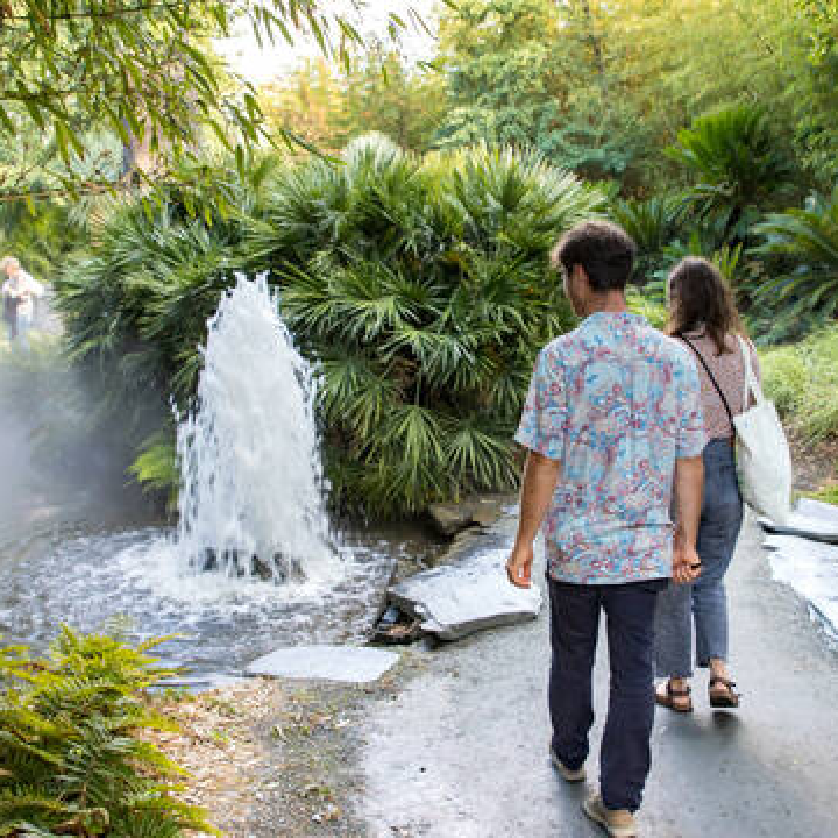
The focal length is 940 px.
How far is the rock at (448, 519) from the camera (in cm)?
655.1
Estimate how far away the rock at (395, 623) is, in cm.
464.1
